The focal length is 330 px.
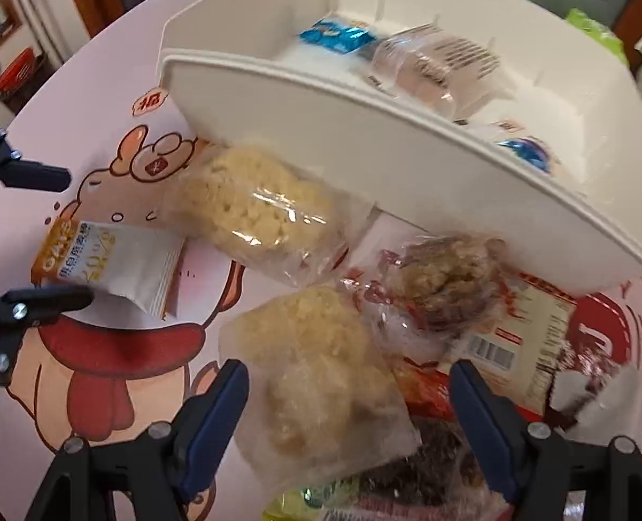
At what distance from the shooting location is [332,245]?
169 mm

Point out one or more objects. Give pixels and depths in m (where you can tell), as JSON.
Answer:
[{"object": "dark snack bag", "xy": [417, 470], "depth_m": 0.108}, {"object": "clear wrapped snack", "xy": [433, 64]}, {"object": "white bin", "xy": [326, 134], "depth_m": 0.147}, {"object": "blue packet", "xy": [331, 35], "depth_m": 0.239}]

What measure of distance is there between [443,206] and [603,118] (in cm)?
21.8

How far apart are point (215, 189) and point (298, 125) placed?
0.180 feet

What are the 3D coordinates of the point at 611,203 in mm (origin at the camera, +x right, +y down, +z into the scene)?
(200, -44, 157)

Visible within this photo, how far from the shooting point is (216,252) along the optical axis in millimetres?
186

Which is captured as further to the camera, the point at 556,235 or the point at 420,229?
the point at 420,229

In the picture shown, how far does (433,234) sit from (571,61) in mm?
248

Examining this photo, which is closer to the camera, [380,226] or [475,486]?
[475,486]

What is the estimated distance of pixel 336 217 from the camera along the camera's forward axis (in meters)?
0.171

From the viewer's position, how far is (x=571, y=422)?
0.383 feet

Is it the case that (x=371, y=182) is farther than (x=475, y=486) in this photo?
Yes

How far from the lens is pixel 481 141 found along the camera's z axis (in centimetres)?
10.5

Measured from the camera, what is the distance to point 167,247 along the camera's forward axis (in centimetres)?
17.4

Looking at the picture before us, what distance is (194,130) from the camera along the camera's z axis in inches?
8.08

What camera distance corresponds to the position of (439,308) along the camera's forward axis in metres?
0.150

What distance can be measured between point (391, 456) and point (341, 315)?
0.062 m

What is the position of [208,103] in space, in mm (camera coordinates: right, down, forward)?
(-66, -91, 165)
